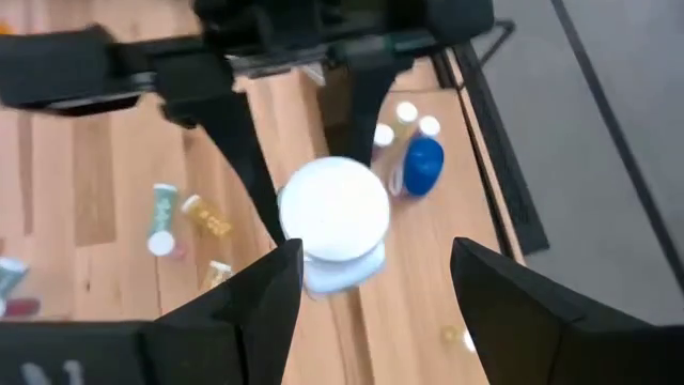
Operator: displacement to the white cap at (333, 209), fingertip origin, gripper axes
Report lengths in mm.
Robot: The fingertips need to go 14 mm to the left, 7 mm up and 18 mm forward.
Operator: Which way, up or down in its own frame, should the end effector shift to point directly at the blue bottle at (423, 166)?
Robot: In gripper coordinates, the vertical direction toward the blue bottle at (423, 166) is down.
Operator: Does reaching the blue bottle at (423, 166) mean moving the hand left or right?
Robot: Right, judging by the image.
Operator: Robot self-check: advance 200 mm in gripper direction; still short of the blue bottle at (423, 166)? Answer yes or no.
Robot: yes
